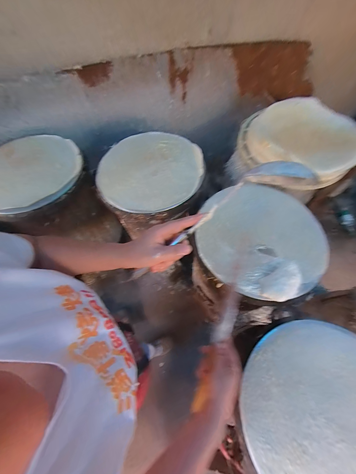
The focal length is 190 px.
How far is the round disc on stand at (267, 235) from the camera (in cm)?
56.3
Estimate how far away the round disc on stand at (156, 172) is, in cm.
66.9
